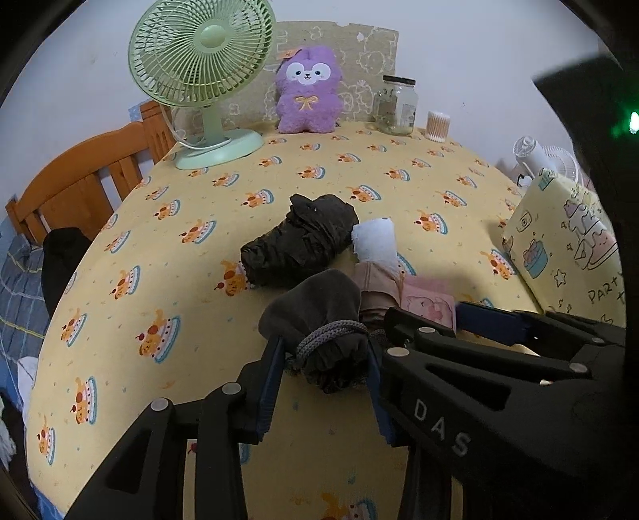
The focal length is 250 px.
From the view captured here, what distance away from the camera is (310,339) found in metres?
0.10

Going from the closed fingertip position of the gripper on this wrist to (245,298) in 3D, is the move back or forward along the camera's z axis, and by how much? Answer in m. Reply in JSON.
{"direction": "forward", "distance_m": 0.035}

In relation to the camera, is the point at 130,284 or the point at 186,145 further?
the point at 186,145

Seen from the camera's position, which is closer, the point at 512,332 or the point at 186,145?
the point at 512,332

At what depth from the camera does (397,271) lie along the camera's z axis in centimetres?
16.6

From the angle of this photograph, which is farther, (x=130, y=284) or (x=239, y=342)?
(x=130, y=284)

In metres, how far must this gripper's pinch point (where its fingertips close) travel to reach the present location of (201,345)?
0.08

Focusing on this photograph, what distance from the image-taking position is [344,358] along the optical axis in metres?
0.10

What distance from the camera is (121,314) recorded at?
0.15 m

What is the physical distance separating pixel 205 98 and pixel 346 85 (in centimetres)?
37.2

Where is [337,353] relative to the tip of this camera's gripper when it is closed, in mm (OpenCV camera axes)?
(7, -3, -27)

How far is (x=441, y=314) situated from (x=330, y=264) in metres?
0.09

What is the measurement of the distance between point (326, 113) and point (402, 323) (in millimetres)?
465

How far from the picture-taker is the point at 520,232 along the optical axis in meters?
0.17

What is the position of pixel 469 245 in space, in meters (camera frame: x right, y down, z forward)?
(0.143, -0.033, 0.207)

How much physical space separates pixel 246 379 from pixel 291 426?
0.05m

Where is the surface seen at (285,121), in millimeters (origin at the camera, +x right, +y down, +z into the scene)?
(-74, -322, 424)

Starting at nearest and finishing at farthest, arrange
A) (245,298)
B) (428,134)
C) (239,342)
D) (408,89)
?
1. (239,342)
2. (245,298)
3. (408,89)
4. (428,134)

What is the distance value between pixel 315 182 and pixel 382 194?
0.267ft

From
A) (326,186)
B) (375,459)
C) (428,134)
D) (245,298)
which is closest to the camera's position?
(375,459)

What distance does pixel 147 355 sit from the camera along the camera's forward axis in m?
0.13

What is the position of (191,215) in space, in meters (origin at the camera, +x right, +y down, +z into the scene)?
(-0.144, -0.070, 0.238)

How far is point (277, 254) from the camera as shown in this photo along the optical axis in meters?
0.16

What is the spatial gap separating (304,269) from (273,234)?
35mm

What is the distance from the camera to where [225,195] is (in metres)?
0.27

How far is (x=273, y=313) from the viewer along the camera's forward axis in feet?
0.42

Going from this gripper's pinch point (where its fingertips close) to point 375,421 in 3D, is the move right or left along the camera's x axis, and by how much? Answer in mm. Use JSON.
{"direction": "right", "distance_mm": 28}
